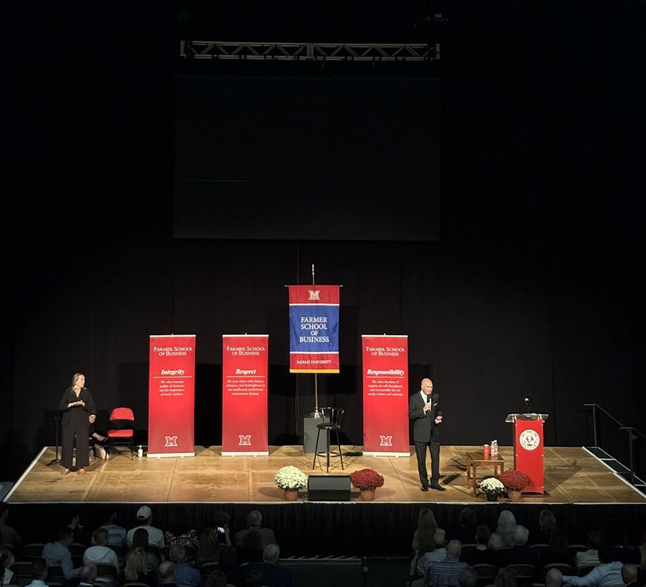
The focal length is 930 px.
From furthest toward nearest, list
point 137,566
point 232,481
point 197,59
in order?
point 197,59 → point 232,481 → point 137,566

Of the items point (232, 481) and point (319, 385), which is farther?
point (319, 385)

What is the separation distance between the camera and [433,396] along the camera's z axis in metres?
11.0

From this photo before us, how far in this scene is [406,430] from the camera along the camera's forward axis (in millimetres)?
12742

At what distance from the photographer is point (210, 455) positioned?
12.8 meters

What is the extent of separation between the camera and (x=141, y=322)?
44.3 ft

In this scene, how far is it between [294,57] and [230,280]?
3325mm

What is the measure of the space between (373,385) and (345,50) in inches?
188

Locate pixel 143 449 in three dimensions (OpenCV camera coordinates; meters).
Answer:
(-2.52, 2.18, 13.00)

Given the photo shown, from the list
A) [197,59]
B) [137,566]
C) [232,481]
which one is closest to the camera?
[137,566]

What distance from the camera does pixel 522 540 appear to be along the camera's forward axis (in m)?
8.23

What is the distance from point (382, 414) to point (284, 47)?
5.44m

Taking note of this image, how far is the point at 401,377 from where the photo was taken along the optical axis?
1272 cm

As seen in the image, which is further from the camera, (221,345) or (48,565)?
(221,345)

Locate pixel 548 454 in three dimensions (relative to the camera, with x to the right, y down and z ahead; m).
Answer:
(3.19, 2.29, 13.16)

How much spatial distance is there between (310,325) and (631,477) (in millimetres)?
4541

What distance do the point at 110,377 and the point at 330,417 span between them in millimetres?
3262

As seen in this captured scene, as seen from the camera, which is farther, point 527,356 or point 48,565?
point 527,356

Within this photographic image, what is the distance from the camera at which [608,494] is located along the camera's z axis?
1091 centimetres

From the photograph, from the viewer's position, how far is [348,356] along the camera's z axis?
1380 centimetres

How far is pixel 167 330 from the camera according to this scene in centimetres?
1352

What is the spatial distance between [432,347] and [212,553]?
21.9 ft

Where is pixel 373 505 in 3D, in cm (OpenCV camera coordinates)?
(56, 237, 1036)
